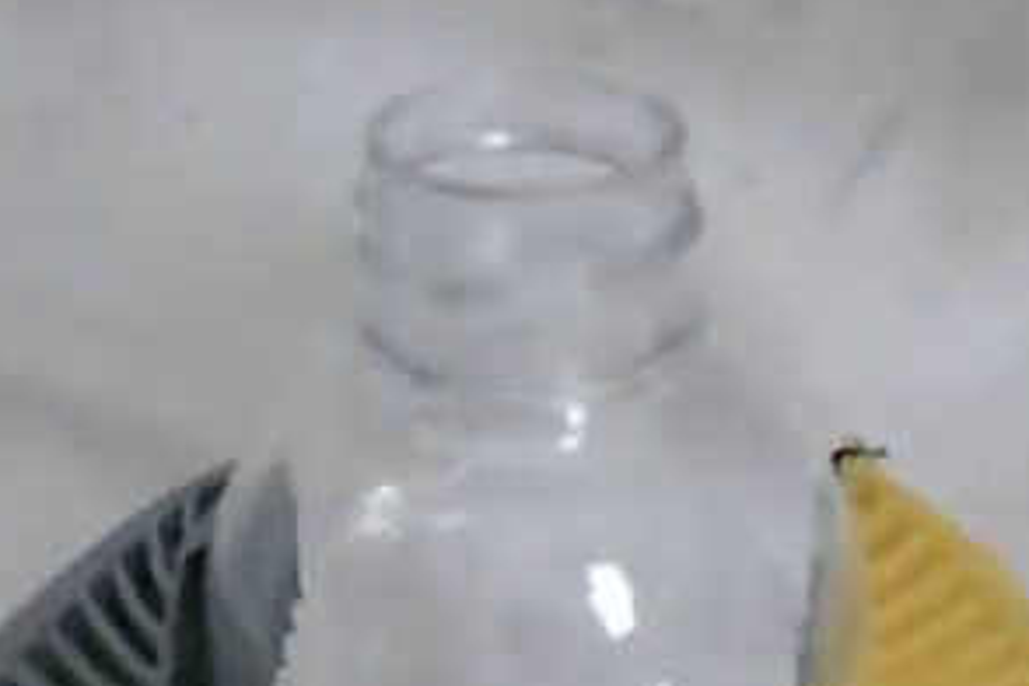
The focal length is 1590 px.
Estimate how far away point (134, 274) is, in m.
0.148
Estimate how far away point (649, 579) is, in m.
0.127
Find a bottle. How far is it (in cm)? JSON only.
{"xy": [516, 568], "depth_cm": 12.7}
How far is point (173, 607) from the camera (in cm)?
12.8
